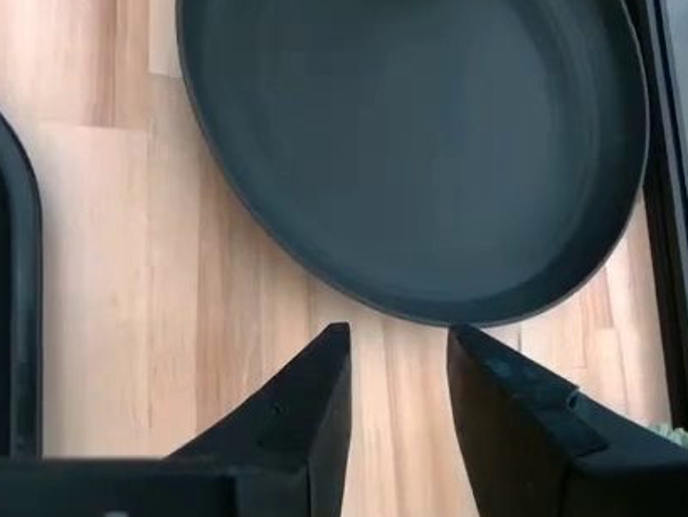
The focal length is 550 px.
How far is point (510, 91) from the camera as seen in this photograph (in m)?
0.311

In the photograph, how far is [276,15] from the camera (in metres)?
0.259

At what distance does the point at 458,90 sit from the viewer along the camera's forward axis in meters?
0.298

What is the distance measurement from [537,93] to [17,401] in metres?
0.300

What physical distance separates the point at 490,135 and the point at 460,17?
70 millimetres

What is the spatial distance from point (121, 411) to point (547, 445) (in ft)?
0.638

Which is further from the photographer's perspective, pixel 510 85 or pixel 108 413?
pixel 510 85

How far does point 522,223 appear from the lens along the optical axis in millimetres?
301

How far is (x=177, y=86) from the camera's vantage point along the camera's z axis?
242 mm

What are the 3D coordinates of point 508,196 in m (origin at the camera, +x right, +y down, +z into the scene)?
(0.092, -0.035, 0.301)

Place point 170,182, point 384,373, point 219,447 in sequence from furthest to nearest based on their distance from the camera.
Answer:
point 384,373
point 170,182
point 219,447

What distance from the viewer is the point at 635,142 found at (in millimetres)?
315

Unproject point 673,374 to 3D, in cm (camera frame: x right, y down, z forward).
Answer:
(20.1, 7.1, 32.5)

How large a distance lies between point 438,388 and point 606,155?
0.571 ft

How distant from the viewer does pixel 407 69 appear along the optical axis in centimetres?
28.7

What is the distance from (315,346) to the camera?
0.093 m

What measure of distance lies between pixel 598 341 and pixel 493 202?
0.104 m

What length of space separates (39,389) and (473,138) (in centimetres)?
23.5

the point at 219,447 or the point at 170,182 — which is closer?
the point at 219,447

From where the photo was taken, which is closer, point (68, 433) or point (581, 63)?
point (68, 433)

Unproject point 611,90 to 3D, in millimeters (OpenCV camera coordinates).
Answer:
(164, -103, 325)

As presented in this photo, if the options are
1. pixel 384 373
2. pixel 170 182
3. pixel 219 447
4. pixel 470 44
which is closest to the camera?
pixel 219 447

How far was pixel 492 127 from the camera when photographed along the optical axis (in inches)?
11.94
